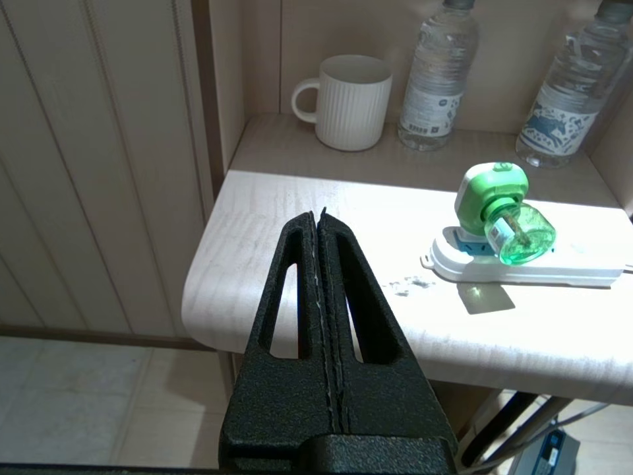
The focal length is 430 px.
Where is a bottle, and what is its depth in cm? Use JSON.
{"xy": [591, 60], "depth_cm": 44.0}
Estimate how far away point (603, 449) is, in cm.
99.1
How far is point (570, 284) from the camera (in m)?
0.40
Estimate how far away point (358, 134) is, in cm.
52.7
